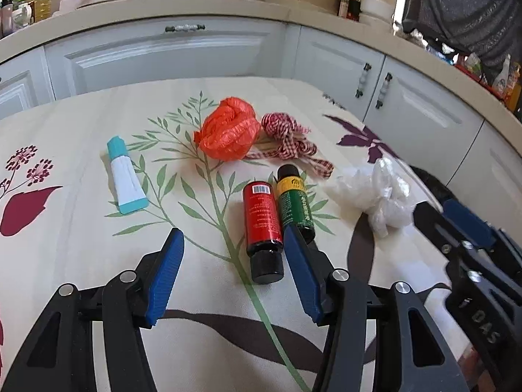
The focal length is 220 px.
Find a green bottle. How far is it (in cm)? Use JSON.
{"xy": [294, 204], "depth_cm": 15.1}
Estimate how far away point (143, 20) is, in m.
0.444
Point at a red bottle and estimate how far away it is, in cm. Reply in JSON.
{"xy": [262, 220], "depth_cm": 14.2}
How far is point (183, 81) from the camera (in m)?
0.370
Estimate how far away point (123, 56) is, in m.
0.482
